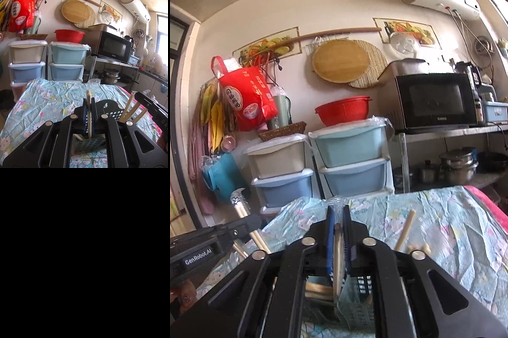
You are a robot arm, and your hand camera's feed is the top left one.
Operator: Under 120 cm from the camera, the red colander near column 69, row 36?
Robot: Yes
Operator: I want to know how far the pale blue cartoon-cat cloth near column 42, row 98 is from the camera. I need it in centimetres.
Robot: Roughly 37.7 cm.
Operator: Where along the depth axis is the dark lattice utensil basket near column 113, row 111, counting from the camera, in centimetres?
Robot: Its depth is about 21.5 cm.
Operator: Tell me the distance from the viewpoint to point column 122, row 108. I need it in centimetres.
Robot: Approximately 41.2 cm.
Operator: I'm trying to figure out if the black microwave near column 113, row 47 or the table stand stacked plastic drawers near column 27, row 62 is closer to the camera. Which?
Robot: Going with the table stand stacked plastic drawers.
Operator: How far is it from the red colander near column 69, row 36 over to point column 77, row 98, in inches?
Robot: About 19.1 in.
